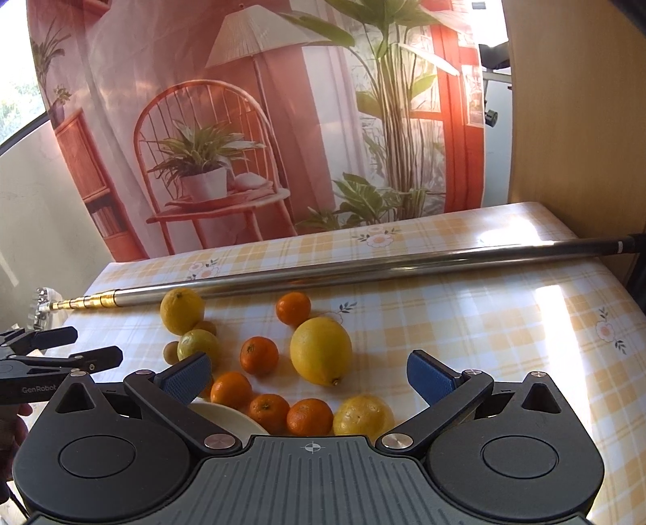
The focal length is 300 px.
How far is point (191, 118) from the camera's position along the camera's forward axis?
630 millimetres

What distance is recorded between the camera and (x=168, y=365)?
0.324 m

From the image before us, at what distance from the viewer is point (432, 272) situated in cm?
33.7

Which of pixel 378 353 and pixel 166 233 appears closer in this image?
pixel 378 353

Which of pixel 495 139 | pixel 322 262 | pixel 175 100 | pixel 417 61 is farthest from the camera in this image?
pixel 495 139

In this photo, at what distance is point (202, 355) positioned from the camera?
12.1 cm

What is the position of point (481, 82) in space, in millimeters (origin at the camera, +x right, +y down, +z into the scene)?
(380, -439, 474)

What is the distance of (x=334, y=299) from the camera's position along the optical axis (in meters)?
0.354

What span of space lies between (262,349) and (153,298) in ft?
0.778

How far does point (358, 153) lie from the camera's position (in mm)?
656

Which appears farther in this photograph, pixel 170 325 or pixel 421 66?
pixel 421 66

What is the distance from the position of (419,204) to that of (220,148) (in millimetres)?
517

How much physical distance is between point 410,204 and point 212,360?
1.994ft

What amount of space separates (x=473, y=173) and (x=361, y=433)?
2.194ft

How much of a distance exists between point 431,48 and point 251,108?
0.431m

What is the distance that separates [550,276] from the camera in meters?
0.291

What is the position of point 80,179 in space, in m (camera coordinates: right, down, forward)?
(-0.772, -0.344, 0.758)

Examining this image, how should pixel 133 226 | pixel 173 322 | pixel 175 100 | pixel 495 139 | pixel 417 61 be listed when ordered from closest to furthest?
pixel 173 322
pixel 417 61
pixel 175 100
pixel 495 139
pixel 133 226

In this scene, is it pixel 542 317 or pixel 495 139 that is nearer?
pixel 542 317

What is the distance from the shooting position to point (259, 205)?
2.562 ft

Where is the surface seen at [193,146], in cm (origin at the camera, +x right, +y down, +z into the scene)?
(-29.8, -34.9, 68.2)

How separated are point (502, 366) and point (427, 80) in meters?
0.587

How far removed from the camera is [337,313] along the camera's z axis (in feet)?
1.101
